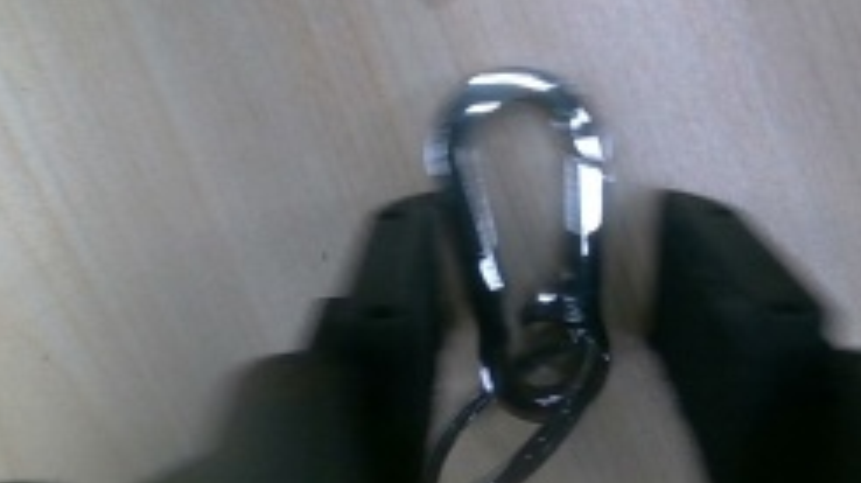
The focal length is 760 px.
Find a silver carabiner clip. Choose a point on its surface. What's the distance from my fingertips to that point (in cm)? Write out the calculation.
Where the fingertips would meet: pixel (542, 253), depth ≈ 11.2 cm
Silver carabiner clip: pixel (561, 323), depth ≈ 11.0 cm
Forward = object depth - fingertip depth = 11.0 - 11.2 = -0.2 cm
Right of the fingertips ≈ 0.3 cm
Down from the fingertips ≈ 1.0 cm
Straight-line distance = sqrt(forward^2 + right^2 + down^2) = sqrt((-0.2)^2 + 0.3^2 + 1.0^2) = 1.1 cm
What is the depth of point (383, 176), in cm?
11.0
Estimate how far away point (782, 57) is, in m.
0.106
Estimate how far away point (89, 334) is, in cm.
11.3
